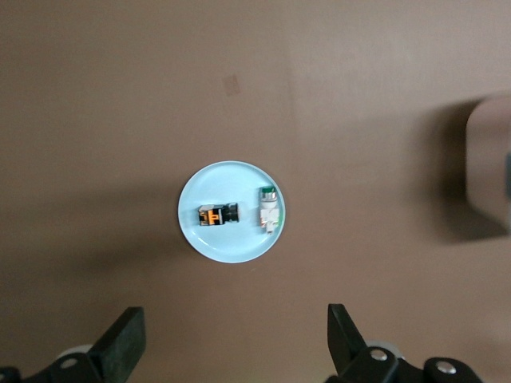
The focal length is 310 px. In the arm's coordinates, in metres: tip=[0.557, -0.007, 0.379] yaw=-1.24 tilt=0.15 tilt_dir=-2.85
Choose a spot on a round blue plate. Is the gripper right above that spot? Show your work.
Round blue plate: at (227, 181)
Going straight down, the gripper lands at: (253, 178)
Offset right in the picture ≈ -0.045 m
Offset up in the picture ≈ -0.006 m
Picture right, in the arm's axes = (cos(yaw), sin(yaw)) = (cos(-1.24), sin(-1.24)) = (0.325, -0.946)
Picture up, in the arm's axes = (-sin(yaw), cos(yaw)) = (0.946, 0.325)
Move = offset right * picture right + offset up * picture up = -0.045 * (0.325, -0.946) + (-0.006) * (0.946, 0.325) = (-0.020, 0.041) m
Target = tip + move = (0.557, -0.007) + (-0.020, 0.041) = (0.537, 0.034) m
Length of the move = sqrt((-0.020)^2 + 0.041^2) = 0.046 m
Lined up (within 0.02 m)? 0.046 >= 0.02, so no
